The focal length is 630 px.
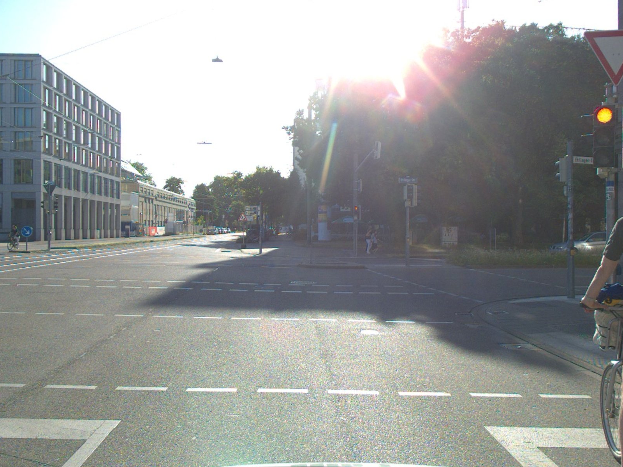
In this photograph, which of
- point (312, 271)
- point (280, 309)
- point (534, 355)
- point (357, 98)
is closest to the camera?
point (534, 355)

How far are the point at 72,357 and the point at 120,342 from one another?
3.51 feet

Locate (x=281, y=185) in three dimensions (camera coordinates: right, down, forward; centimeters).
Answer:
(-377, -577, 7869)

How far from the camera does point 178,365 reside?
7320 mm

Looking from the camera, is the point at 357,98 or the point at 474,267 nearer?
the point at 474,267

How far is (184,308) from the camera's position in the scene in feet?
41.1

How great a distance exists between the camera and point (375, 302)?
558 inches

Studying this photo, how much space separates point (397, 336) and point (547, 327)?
2.63 metres

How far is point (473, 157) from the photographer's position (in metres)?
42.7

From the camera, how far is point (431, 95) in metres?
42.7

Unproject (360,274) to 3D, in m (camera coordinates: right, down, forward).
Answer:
(1.68, 1.34, 21.54)

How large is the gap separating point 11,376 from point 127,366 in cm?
120

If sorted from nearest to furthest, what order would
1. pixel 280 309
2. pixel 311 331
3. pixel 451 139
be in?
pixel 311 331, pixel 280 309, pixel 451 139

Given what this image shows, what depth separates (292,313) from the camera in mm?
12029

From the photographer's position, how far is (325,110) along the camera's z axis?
50328mm

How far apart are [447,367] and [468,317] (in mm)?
4734

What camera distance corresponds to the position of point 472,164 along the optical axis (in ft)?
140

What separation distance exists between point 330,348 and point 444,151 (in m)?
34.9

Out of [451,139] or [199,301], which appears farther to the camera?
[451,139]

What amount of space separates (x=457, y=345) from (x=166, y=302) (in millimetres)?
6740

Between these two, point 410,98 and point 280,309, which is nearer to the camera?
point 280,309

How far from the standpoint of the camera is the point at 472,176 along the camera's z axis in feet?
139

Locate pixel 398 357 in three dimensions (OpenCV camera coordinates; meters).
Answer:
(1.12, 1.52, 8.09)
